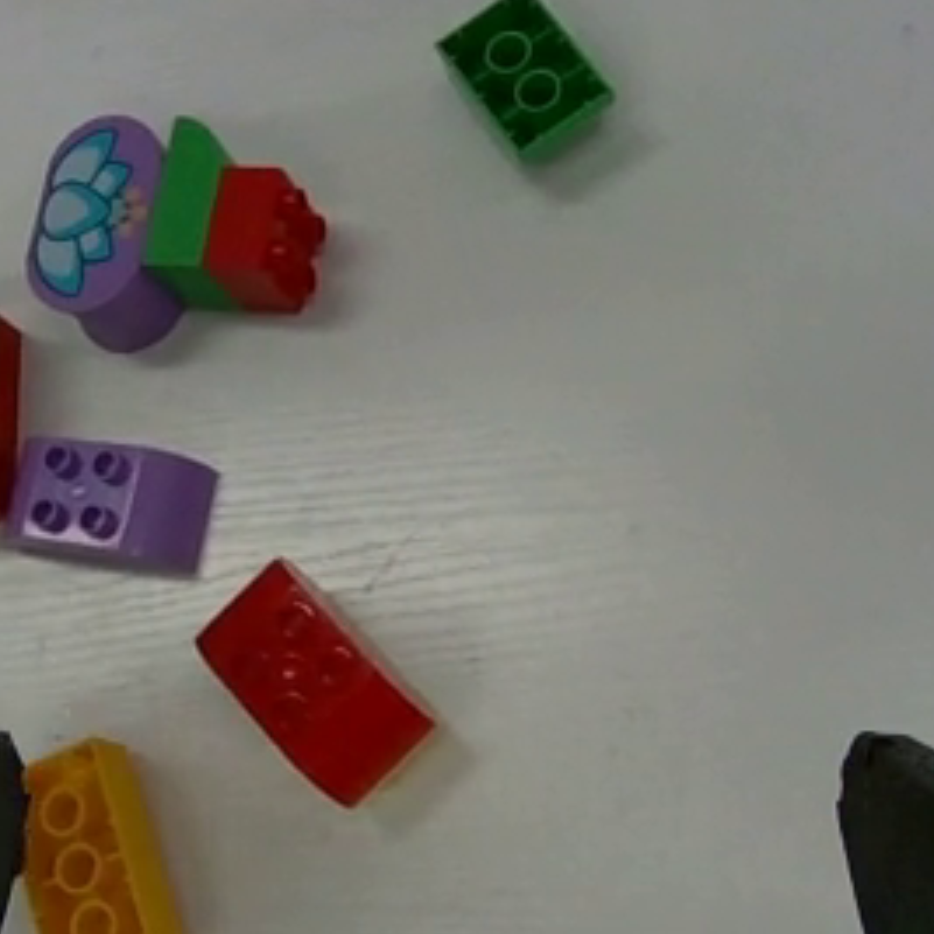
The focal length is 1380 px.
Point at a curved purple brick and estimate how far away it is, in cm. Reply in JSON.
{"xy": [103, 176], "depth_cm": 40.2}
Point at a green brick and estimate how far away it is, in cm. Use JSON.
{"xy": [540, 89], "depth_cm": 39.0}
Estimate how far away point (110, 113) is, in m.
0.446
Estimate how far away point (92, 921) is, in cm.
36.4
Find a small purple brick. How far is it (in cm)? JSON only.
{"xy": [120, 505], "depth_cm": 39.0}
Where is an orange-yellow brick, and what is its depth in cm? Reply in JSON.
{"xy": [103, 907], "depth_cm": 36.4}
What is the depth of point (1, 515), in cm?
41.5
